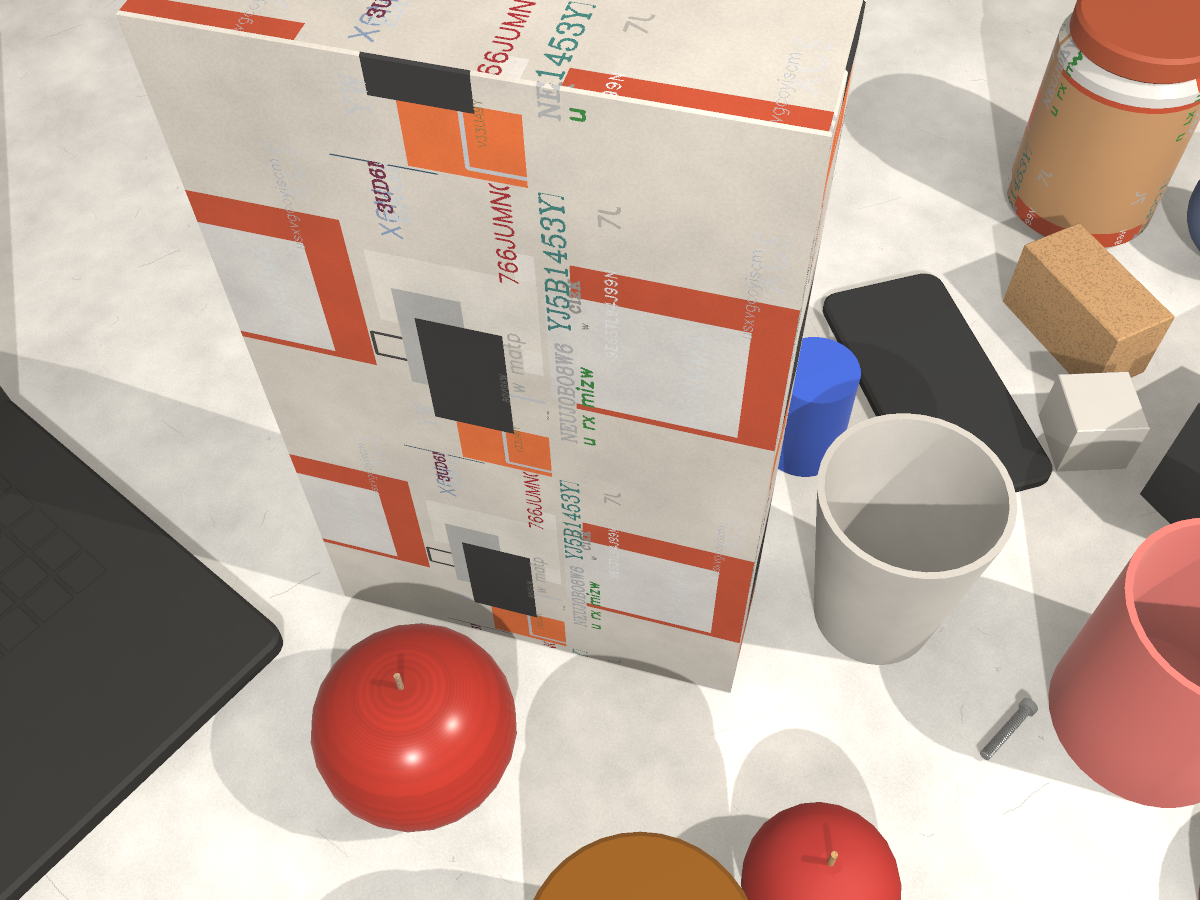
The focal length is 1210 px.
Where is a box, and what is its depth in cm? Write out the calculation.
Pixel: (521, 287)
Edge pixels: (202, 233), (800, 346)
Span in the image = √((800 - 202)² + (346 - 233)²) = 609 px
Actual span ≈ 18.9 cm
Distance = focal length · actual span / span in the image = 1210 · 18.9 / 609 = 37.6 cm
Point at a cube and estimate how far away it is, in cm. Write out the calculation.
Pixel: (1093, 421)
Edge pixels: (1041, 423), (1146, 419)
Span in the image = √((1146 - 1041)² + (423 - 419)²) = 105 px
Actual span ≈ 5.0 cm
Distance = focal length · actual span / span in the image = 1210 · 5.0 / 105 = 57.6 cm
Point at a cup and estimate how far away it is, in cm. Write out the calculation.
Pixel: (904, 521)
Edge pixels: (816, 619), (969, 432)
Span in the image = √((969 - 816)² + (619 - 432)²) = 242 px
Actual span ≈ 11.1 cm
Distance = focal length · actual span / span in the image = 1210 · 11.1 / 242 = 55.5 cm
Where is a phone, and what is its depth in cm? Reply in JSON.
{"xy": [933, 367], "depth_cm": 63.9}
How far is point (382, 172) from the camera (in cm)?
33.4
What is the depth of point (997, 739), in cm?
52.3
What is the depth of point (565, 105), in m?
0.297
